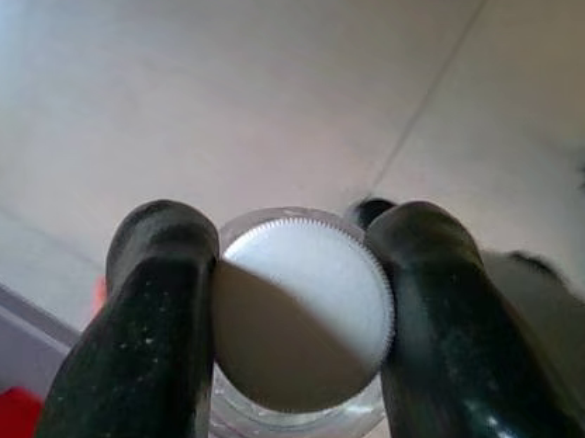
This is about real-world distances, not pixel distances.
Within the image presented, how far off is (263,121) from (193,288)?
0.56 m

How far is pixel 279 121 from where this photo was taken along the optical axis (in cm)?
61.6

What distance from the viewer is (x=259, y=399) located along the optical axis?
0.08 meters

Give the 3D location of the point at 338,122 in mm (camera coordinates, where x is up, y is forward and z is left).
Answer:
(102, 610, -48)

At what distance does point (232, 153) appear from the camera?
2.062 feet

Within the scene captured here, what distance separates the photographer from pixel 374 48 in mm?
592

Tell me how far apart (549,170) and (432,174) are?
114 mm

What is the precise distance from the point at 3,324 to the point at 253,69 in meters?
0.45

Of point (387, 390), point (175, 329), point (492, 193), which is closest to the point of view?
point (175, 329)

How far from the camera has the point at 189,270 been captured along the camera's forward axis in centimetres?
7.4

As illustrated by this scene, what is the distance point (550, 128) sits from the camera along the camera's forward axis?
589mm

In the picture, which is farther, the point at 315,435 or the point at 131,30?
the point at 131,30

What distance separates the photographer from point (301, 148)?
618mm

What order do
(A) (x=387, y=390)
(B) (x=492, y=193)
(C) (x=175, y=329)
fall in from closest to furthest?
(C) (x=175, y=329), (A) (x=387, y=390), (B) (x=492, y=193)

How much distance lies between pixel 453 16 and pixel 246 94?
22.4cm

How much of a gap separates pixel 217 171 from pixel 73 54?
21.4cm

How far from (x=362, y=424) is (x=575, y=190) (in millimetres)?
555

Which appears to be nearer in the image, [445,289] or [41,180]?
[445,289]

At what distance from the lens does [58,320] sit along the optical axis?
2.283 feet

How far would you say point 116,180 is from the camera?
65.3 cm

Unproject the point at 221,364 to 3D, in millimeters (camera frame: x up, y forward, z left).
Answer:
(-20, 80, 10)

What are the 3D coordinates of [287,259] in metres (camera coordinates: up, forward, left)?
(-0.006, 0.083, 0.001)
